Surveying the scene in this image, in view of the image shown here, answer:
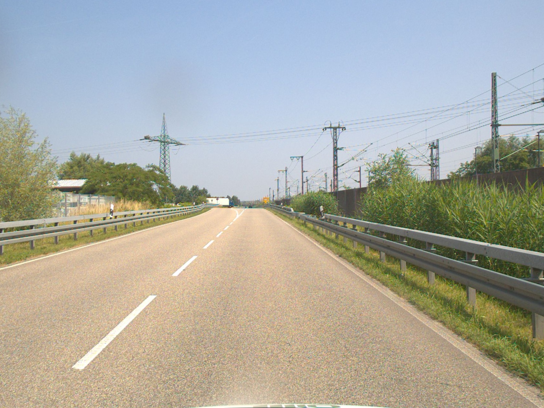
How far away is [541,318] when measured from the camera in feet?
21.2

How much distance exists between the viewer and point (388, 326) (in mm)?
6790

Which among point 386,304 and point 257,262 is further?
point 257,262

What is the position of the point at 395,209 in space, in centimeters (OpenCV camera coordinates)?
(410, 18, 1832)

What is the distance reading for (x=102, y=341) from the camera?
591cm

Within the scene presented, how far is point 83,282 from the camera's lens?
10.2 m

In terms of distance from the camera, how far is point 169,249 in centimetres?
1732

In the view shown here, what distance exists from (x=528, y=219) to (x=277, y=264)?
5.73 m

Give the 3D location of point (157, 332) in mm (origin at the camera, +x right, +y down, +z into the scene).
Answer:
(-1349, 1438, 6450)

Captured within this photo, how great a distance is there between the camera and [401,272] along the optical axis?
11189 mm

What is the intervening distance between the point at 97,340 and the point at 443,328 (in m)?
4.08

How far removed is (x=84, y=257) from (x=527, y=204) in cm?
1070

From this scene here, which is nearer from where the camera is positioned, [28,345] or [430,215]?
[28,345]

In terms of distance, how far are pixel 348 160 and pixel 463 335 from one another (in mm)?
61154

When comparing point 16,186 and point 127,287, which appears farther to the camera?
point 16,186

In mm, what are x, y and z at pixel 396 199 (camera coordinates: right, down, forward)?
(4020, -134, 17797)

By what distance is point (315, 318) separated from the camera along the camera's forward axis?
719cm

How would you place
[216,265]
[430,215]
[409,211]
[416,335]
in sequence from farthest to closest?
1. [409,211]
2. [430,215]
3. [216,265]
4. [416,335]

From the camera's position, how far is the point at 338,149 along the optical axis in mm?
68069

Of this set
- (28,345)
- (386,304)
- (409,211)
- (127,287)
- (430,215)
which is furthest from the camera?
(409,211)

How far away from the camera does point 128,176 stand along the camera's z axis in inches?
1781

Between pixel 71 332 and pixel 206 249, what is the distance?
430 inches

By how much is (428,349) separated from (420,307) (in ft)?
7.16
